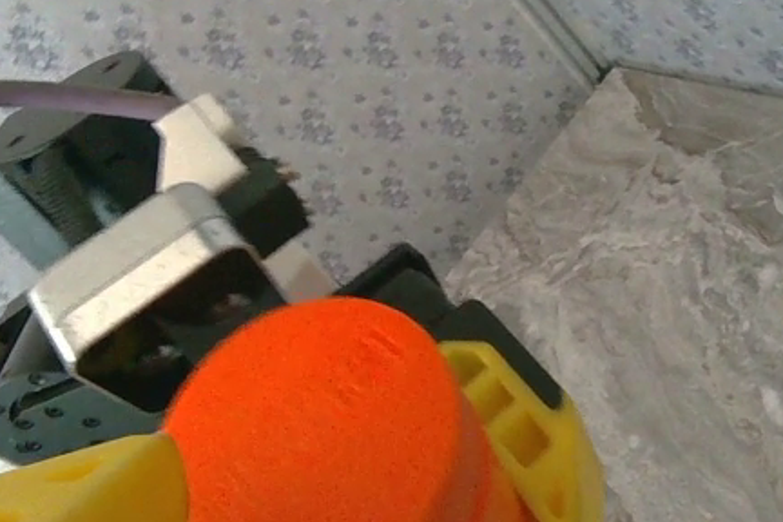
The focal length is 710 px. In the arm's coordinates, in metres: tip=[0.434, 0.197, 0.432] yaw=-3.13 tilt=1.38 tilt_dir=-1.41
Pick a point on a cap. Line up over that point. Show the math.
Cap: pixel (323, 439)
Spot straight below the gripper: below the picture
Offset right in the picture ≈ -0.027 m
Offset up in the picture ≈ 0.011 m
Picture right, in the arm's axes = (cos(yaw), sin(yaw)) = (cos(-3.13), sin(-3.13)) = (-1.000, -0.012)
Picture up, in the arm's axes = (-sin(yaw), cos(yaw)) = (0.012, -1.000)
Move = offset right × picture right + offset up × picture up = -0.027 × (-1.000, -0.012) + 0.011 × (0.012, -1.000) = (0.027, -0.011) m
Target = tip + move = (0.434, 0.197) + (0.027, -0.011) = (0.461, 0.186) m
Distance to move = √(0.027² + (-0.011)²) = 0.029 m
Already lined up (within 0.02 m)? 0.029 ≥ 0.02, so no
